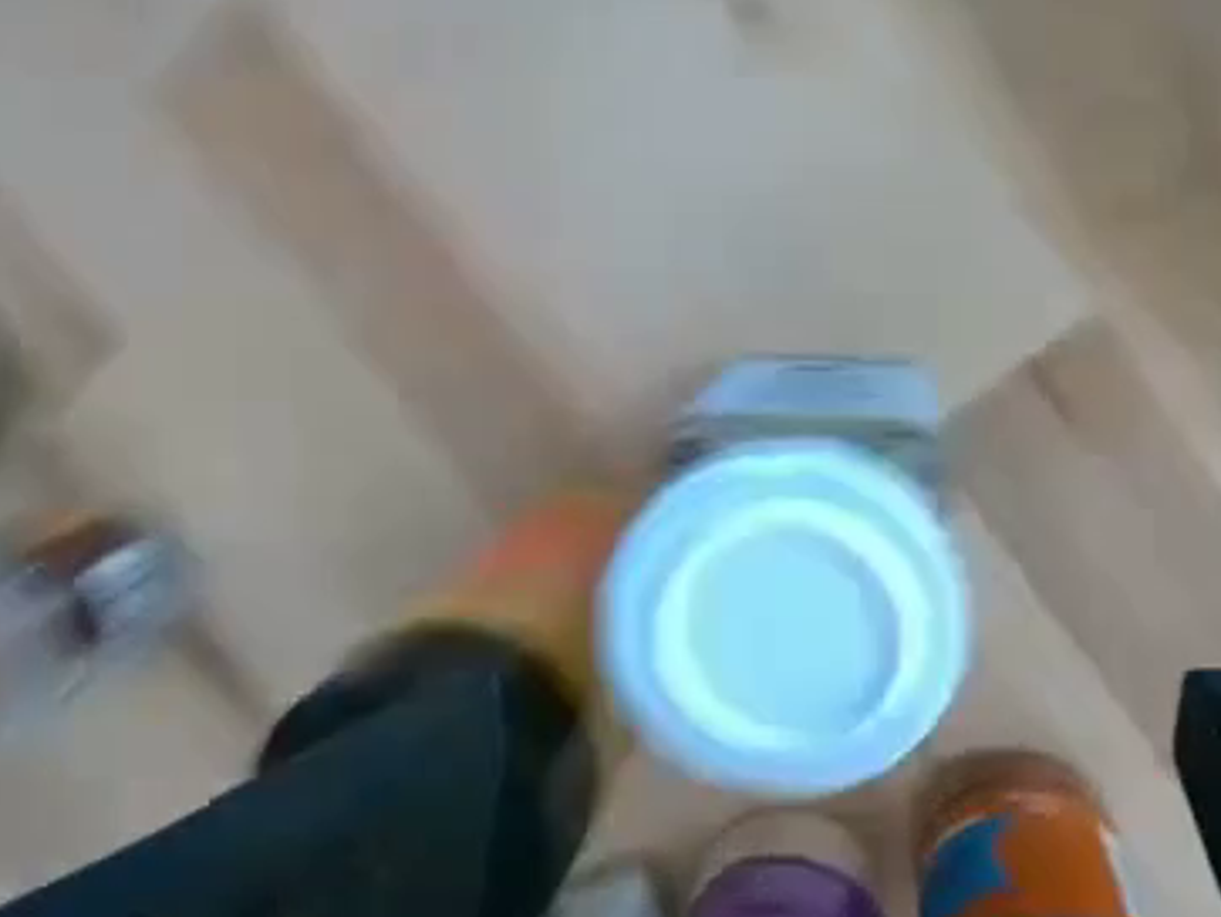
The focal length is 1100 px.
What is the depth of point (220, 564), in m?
0.260
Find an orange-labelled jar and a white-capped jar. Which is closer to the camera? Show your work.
Orange-labelled jar: pixel (1023, 895), depth ≈ 19.3 cm
White-capped jar: pixel (784, 622), depth ≈ 13.2 cm
Comparison: 13.2 < 19.3
Closer: white-capped jar
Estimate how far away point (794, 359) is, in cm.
22.6
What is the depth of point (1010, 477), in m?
0.231
